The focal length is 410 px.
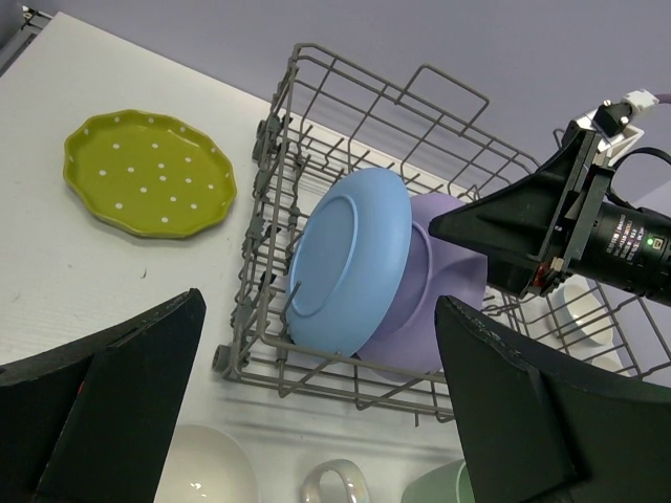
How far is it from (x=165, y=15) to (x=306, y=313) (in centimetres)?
51.1

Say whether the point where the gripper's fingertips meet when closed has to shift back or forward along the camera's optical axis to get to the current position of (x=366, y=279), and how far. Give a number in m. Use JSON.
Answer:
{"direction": "forward", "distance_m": 0.173}

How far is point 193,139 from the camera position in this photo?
0.562 metres

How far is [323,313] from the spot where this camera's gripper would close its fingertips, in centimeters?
20.5

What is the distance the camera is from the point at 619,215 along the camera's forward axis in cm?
27.6

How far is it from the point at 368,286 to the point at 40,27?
610mm

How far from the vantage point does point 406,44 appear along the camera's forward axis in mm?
628

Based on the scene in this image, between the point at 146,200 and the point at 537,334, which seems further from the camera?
the point at 537,334

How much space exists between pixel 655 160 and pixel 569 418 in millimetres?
1000

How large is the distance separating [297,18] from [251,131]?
178 millimetres

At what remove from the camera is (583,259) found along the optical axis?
0.925 ft

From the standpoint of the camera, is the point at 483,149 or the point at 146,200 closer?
the point at 146,200

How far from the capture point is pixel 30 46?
0.532 meters

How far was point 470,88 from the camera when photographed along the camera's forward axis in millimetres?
631

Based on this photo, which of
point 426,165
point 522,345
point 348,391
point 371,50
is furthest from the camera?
point 426,165

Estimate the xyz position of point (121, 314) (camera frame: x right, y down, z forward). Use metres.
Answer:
(-0.215, 0.061, 0.411)

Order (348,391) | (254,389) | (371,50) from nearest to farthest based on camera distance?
(254,389)
(348,391)
(371,50)

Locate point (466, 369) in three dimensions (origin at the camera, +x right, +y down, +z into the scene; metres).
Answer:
(0.038, 0.033, 0.117)

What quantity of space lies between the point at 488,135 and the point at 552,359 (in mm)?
696

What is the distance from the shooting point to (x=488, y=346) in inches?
3.89

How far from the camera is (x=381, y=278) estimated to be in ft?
1.043

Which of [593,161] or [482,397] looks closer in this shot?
[482,397]

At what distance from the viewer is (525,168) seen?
2.520ft

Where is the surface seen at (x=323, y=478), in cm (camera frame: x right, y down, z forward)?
(-1.0, 21.8, 39.7)

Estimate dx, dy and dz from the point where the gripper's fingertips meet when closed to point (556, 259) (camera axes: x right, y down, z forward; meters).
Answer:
(0.155, -0.014, 0.124)

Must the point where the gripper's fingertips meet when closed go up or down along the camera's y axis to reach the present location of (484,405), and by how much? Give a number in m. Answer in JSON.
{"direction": "down", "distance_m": 0.020}

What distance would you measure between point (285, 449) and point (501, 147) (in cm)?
63.8
